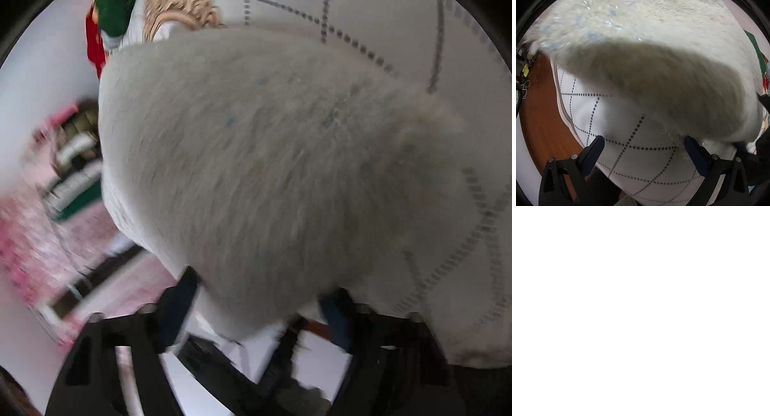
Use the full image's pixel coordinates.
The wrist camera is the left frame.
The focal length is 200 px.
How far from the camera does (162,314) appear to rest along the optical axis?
7.1 centimetres

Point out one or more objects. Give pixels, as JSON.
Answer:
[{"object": "cloth", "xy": [179, 13]}]
